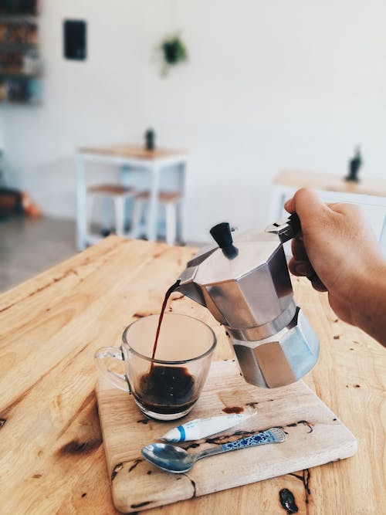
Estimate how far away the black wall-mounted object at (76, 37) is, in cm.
385.4
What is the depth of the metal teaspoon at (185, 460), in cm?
48.7
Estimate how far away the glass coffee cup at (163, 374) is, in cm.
54.3
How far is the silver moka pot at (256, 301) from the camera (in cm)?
50.7
